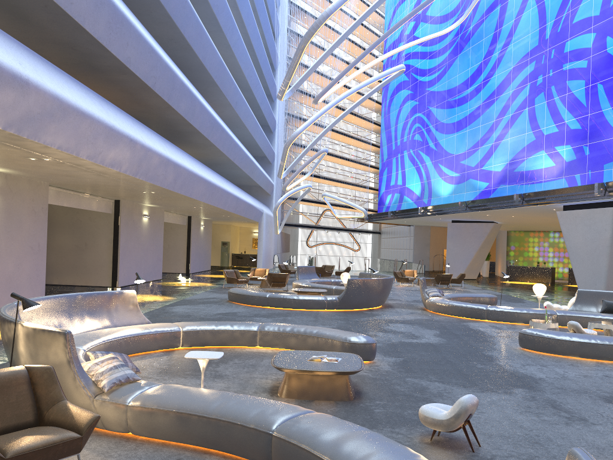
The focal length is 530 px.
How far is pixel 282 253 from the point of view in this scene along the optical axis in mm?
52474

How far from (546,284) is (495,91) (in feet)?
42.0

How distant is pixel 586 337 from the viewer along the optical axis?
31.6 ft

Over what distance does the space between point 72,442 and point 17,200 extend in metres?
11.7

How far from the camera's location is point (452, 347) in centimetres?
1042

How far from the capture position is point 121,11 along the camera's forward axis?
1133 centimetres

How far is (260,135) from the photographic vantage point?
34.7 metres

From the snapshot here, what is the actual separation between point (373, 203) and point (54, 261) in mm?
46390

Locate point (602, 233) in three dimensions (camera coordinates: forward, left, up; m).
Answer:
(22.33, -12.46, 0.60)

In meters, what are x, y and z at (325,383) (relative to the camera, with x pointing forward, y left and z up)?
(6.53, -0.23, -1.66)

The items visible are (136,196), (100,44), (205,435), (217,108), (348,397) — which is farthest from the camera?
(217,108)

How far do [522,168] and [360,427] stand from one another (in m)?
26.0

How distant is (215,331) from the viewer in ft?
30.8

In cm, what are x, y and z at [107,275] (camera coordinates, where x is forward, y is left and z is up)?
(2082, 781, -106)

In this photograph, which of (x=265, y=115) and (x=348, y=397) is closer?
(x=348, y=397)

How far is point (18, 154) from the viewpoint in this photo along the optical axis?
10.3 metres

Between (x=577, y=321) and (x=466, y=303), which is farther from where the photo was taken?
(x=466, y=303)

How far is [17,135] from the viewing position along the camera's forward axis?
834 cm

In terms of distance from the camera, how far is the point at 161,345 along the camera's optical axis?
8.91 meters

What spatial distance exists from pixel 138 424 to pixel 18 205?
11.2 meters

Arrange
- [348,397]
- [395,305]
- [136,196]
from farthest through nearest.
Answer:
[136,196] → [395,305] → [348,397]

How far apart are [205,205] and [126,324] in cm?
1394

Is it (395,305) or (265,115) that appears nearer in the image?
(395,305)
